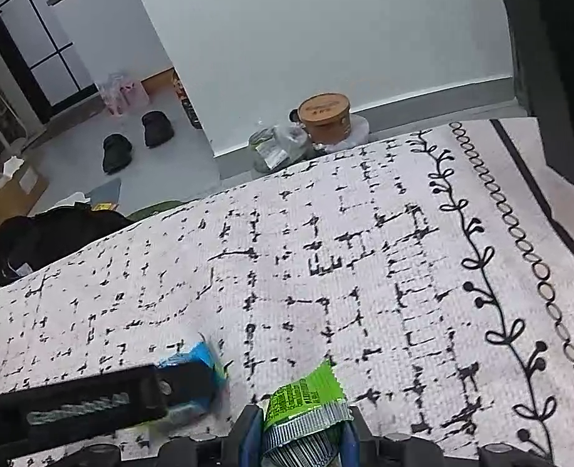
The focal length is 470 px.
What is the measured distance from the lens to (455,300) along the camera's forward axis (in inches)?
8.53

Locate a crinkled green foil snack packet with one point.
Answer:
(299, 449)

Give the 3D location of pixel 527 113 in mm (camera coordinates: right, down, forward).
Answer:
(686, -371, 1207)

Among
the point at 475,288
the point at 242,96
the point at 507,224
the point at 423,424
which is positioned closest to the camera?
the point at 423,424

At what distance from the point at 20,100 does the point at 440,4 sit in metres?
2.83

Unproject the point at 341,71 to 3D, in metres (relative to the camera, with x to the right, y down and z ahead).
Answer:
(0.146, -0.456, 1.251)

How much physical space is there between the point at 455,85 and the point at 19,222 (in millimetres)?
1502

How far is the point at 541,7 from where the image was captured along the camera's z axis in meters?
0.17

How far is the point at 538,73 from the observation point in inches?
7.92

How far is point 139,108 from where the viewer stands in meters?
2.27

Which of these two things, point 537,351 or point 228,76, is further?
point 228,76

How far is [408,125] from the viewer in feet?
4.32

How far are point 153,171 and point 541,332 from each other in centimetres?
161.2

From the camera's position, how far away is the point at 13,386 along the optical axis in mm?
311

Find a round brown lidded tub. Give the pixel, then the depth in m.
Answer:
(324,118), 1.160 m

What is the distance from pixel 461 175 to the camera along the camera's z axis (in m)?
0.28

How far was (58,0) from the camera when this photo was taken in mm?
2071

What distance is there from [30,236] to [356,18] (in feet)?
3.34

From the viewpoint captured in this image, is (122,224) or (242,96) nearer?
(122,224)
